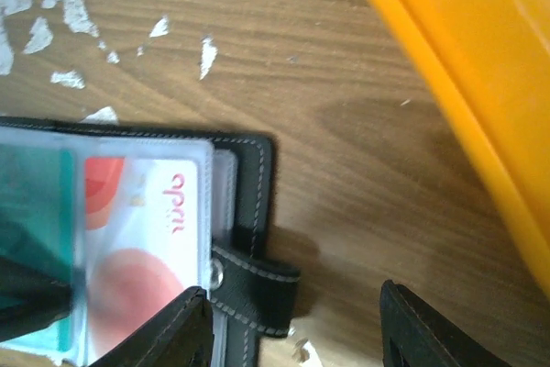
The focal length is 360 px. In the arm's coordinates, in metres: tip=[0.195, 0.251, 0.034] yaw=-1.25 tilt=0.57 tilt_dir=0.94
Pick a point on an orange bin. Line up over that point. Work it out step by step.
Orange bin: pixel (495, 99)
Where the gripper would land: (321, 283)
Offset right in the image ≈ 0.045 m
Offset up in the image ≈ 0.048 m
Image right, in the arm's axes = (cos(yaw), sin(yaw)) = (cos(-1.25), sin(-1.25)) = (0.315, -0.949)
Image up, in the arm's axes = (-sin(yaw), cos(yaw)) = (0.949, 0.315)
Move = offset right · image right + offset up · image up = 0.045 · (0.315, -0.949) + 0.048 · (0.949, 0.315) = (0.060, -0.028) m
Goal = tip + move = (0.195, 0.251) + (0.060, -0.028) = (0.255, 0.223) m
Distance to move = √(0.060² + (-0.028)²) = 0.066 m
Lined up to begin with (within 0.02 m)? 0.066 ≥ 0.02, so no
